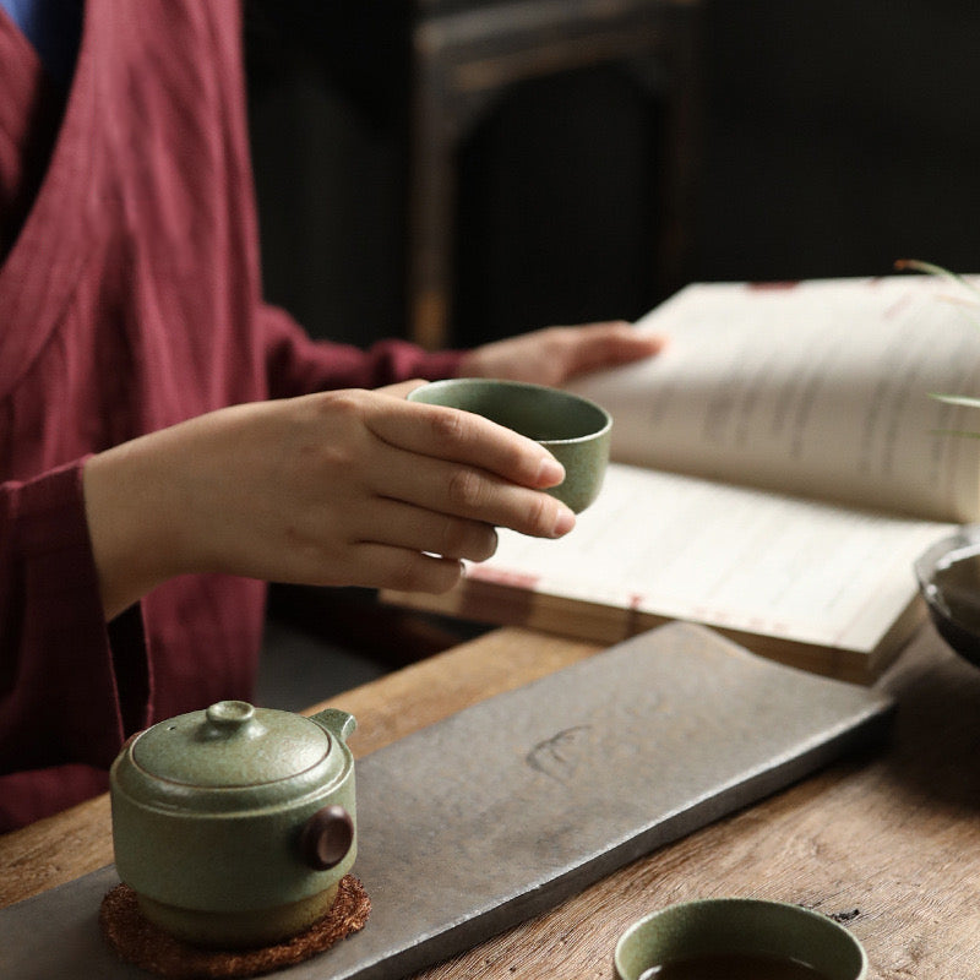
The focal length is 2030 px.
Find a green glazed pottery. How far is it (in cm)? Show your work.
Position in the image: (235, 821)
Edge pixels: (132, 887), (348, 750)
Apparent size = √((348 - 132)² + (887 - 750)²) = 256 px
Physical size ≈ 8.5 cm
Depth = focal length · physical size / apparent size = 2030 · 8.5 / 256 = 67.4 cm
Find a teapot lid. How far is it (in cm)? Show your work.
Position in the image: (232, 760)
Edge pixels: (114, 767), (347, 752)
Apparent size = √((347 - 114)² + (767 - 752)²) = 233 px
Physical size ≈ 7.8 cm
Depth = focal length · physical size / apparent size = 2030 · 7.8 / 233 = 68.0 cm
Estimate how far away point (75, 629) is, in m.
0.834
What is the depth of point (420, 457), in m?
0.780
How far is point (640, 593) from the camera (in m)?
0.974
